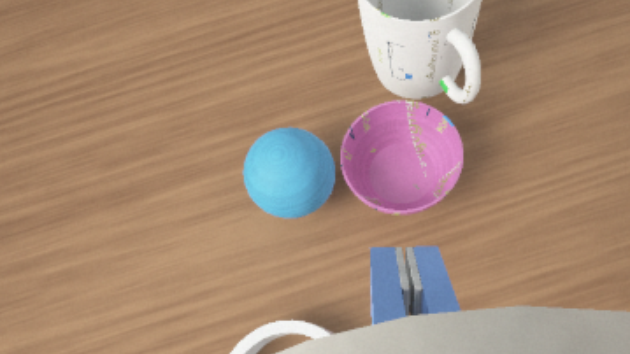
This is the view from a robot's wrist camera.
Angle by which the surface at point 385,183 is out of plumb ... 89°
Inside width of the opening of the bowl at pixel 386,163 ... 3 inches
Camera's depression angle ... 65°
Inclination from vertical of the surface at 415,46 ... 1°
